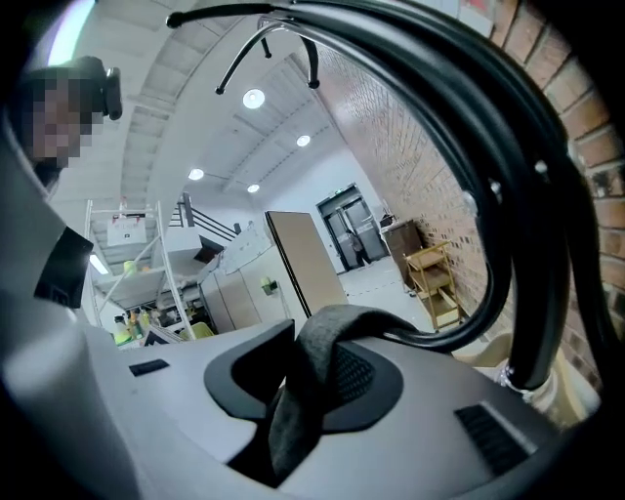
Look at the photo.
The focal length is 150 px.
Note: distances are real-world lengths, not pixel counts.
est. distance point column 354, row 296 to point column 287, row 229 - 6 ft
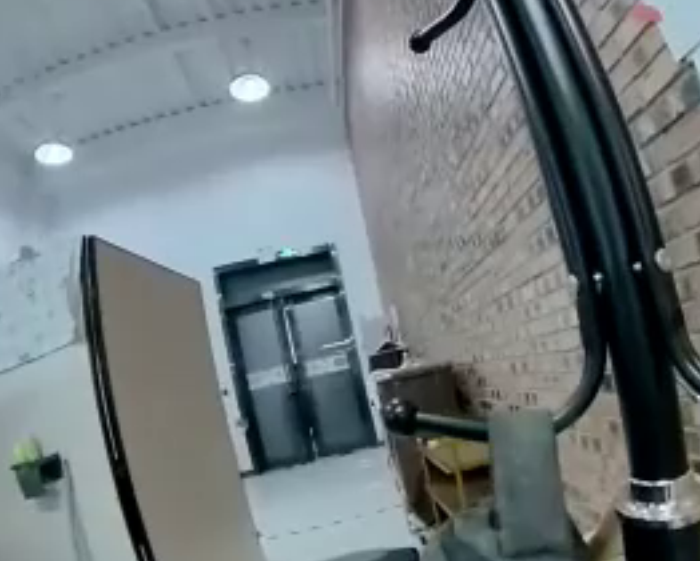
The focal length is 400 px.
est. distance point column 554, row 380 to point column 375, row 466 - 11 ft
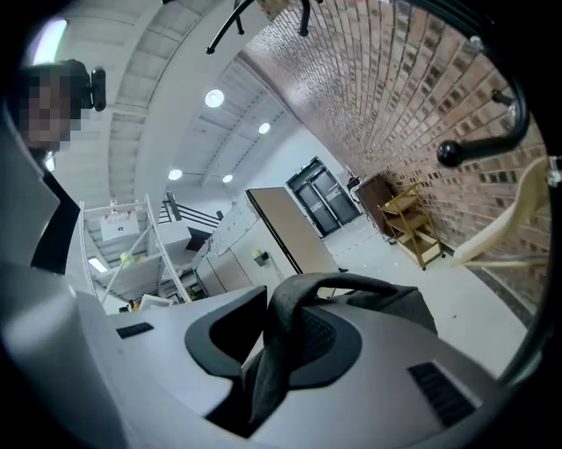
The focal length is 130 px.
est. distance point column 277, row 194 to point column 349, row 183 - 7 ft
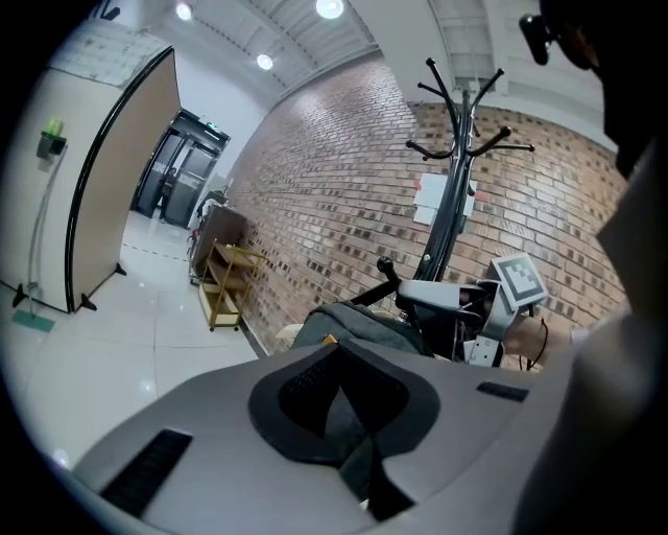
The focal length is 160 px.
est. distance point column 240, row 166 to point column 277, row 341 - 13 ft
